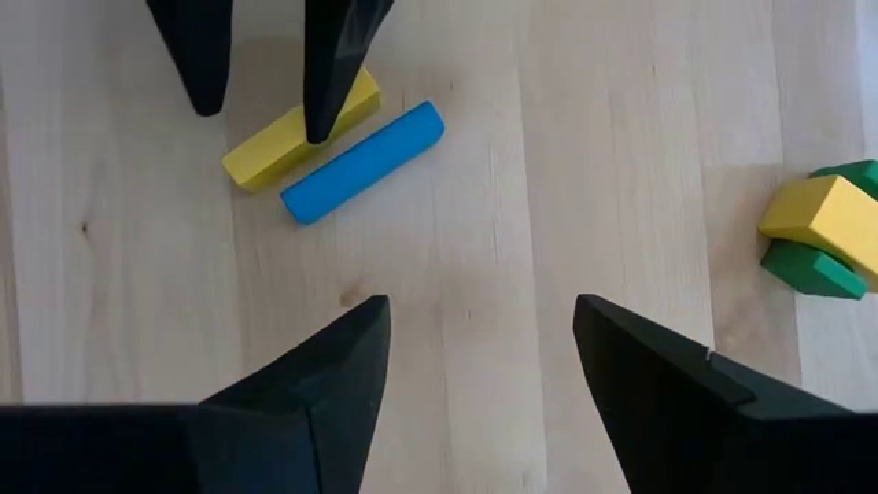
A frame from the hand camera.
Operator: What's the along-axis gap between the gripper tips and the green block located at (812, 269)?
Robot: 9.3 cm
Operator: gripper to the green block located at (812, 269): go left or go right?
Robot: right
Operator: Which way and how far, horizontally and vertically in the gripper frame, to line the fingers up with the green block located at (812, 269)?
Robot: 16.5 cm right / 2.6 cm down
